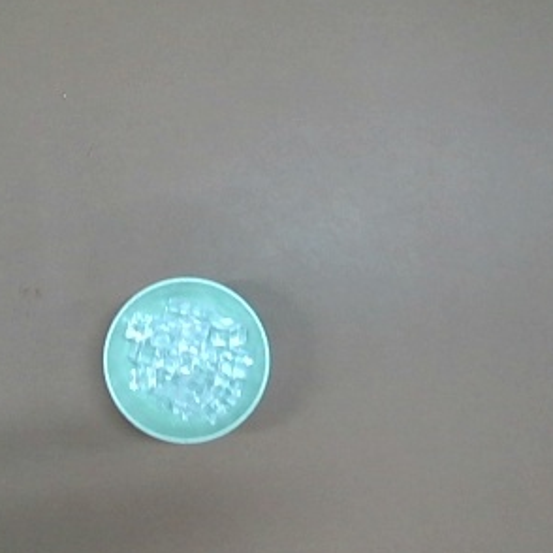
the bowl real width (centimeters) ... 13.5
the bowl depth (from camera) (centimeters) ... 61.7
